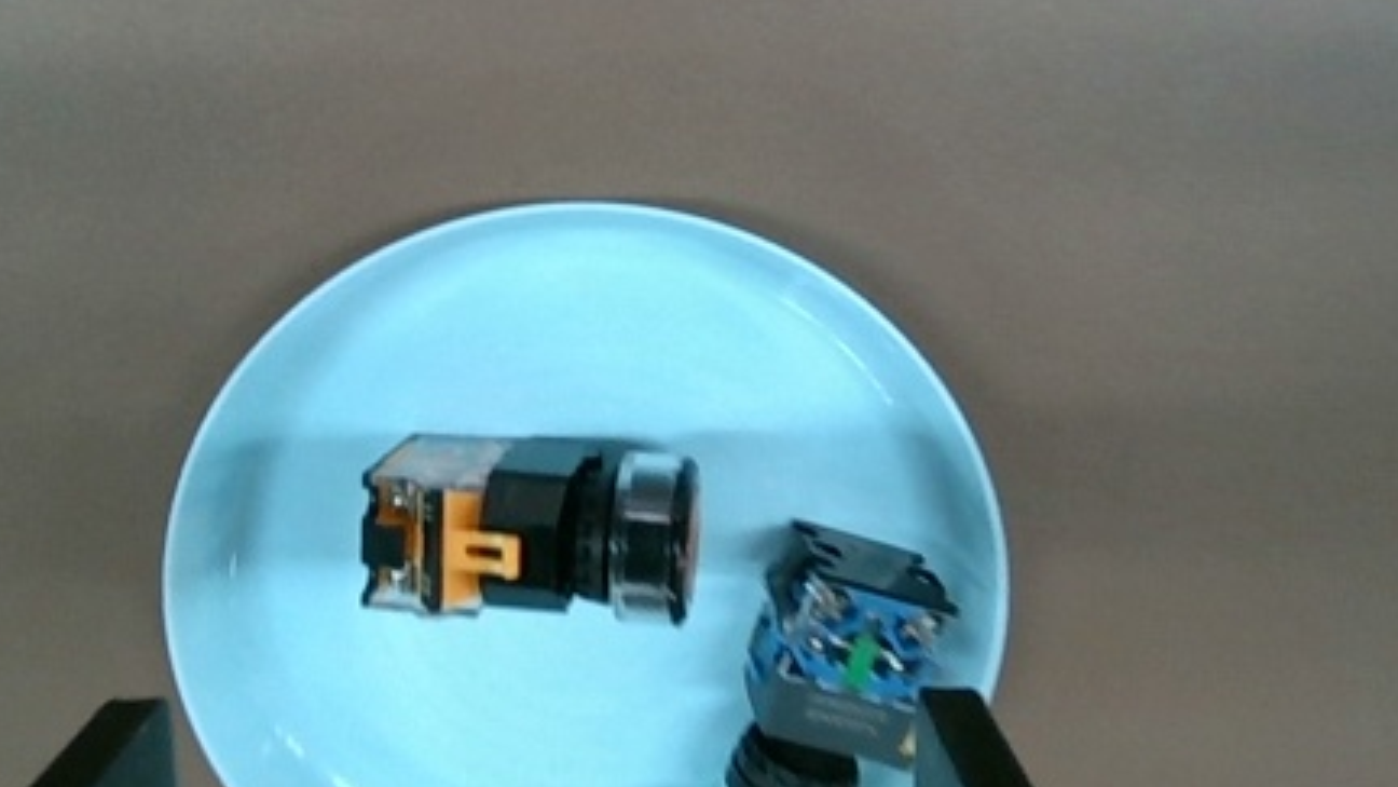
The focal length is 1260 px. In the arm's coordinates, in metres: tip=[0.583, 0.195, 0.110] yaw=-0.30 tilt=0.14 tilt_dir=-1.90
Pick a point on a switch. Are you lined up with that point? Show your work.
Switch: pixel (525, 529)
Going straight down, the gripper lands at: (586, 402)
Offset right in the picture ~ -0.011 m
Offset up in the picture ~ -0.012 m
Picture right, in the arm's axes = (cos(yaw), sin(yaw)) = (cos(-0.30), sin(-0.30)) = (0.955, -0.296)
Picture up, in the arm's axes = (-sin(yaw), cos(yaw)) = (0.296, 0.955)
Move = offset right * picture right + offset up * picture up = -0.011 * (0.955, -0.296) + (-0.012) * (0.296, 0.955) = (-0.014, -0.008) m
New position = tip + move = (0.583, 0.195) + (-0.014, -0.008) = (0.569, 0.187) m
Length of the move = sqrt((-0.014)**2 + (-0.008)**2) = 0.016 m
Lined up (within 0.02 m)? 0.016 < 0.02, so yes
